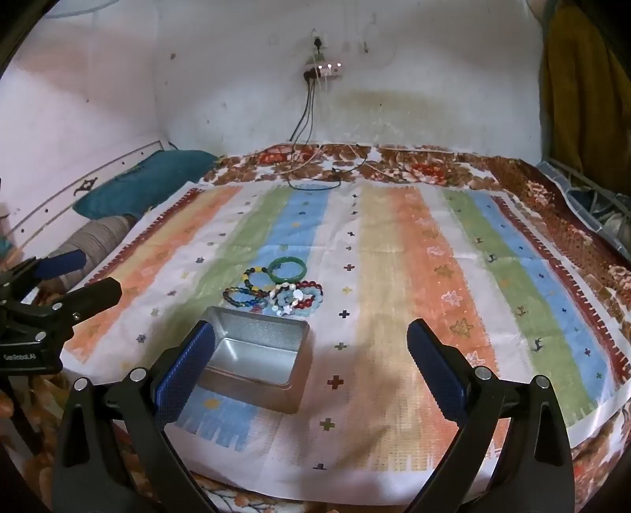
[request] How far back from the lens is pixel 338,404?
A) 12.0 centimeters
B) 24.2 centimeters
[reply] B)
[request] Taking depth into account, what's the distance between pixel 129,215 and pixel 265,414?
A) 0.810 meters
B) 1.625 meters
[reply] A)
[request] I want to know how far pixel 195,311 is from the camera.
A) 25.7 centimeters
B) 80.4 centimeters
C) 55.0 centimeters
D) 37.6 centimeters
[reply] D)
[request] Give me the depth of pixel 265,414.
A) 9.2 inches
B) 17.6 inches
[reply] A)
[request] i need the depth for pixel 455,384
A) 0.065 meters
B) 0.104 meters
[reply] A)
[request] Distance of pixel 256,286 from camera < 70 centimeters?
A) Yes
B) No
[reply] A)
